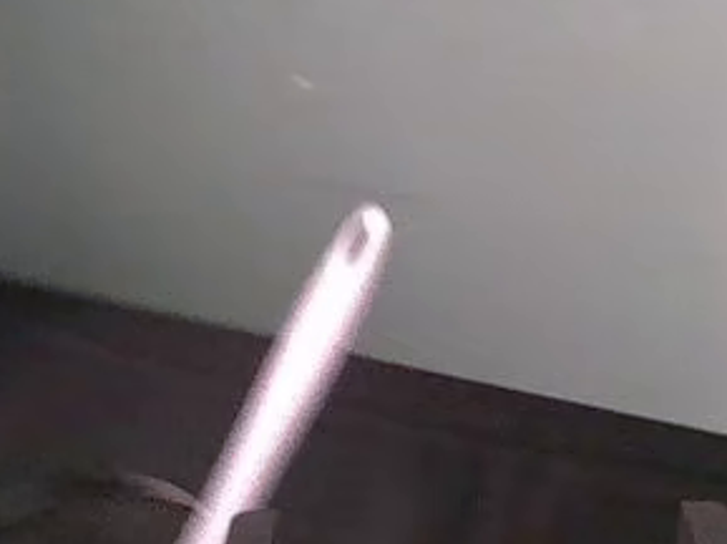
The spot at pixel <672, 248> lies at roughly 75.7 cm from the camera.
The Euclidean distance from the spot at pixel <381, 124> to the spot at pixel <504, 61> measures 12.0 cm.
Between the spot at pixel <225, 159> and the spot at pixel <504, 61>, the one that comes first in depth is the spot at pixel <504, 61>.
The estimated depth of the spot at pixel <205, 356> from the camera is 52.2 cm.
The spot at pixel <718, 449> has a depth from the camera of 43.7 cm.
